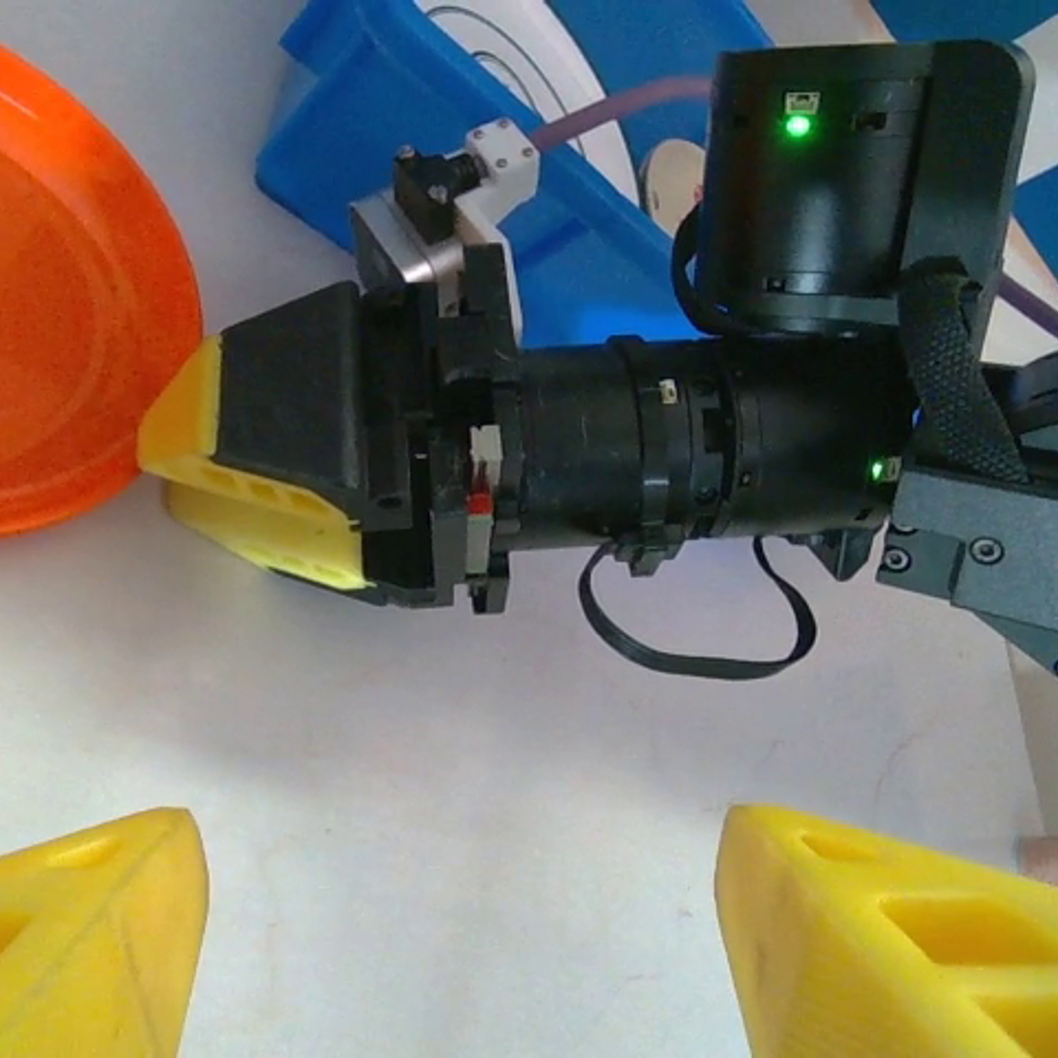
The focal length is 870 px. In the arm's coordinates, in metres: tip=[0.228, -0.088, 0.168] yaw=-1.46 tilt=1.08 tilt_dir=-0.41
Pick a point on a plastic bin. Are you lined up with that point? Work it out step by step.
Plastic bin: pixel (380, 82)
Spot straight below the gripper: (1, 884)
Error right in the picture ≈ 0.042 m
Error up in the picture ≈ 0.226 m
Picture right, in the arm's axes = (cos(yaw), sin(yaw)) = (cos(-1.46), sin(-1.46)) = (0.111, -0.994)
Picture up, in the arm's axes = (-sin(yaw), cos(yaw)) = (0.994, 0.111)
Move = error right * picture right + error up * picture up = 0.042 * (0.111, -0.994) + 0.226 * (0.994, 0.111) = (0.229, -0.017) m
Goal = tip + move = (0.228, -0.088) + (0.229, -0.017) = (0.457, -0.105) m
Length of the move = sqrt(0.229^2 + (-0.017)^2) = 0.230 m
Lined up (within 0.02 m)? 0.230 >= 0.02, so no
